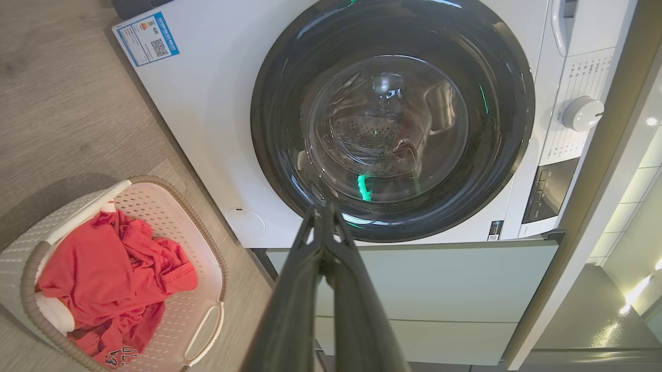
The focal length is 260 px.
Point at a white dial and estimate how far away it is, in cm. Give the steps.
Position in the image: (582, 112)
Opposite edges: (575, 130), (590, 96)
Size in the image = √((590 − 575)² + (130 − 96)²) = 37 px
Real size ≈ 5.8 cm
Depth = focal length × real size / size in the image = 260 × 5.8 / 37 = 40.8 cm
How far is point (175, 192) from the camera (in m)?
0.403
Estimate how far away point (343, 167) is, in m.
0.540
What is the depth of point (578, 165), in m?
0.483
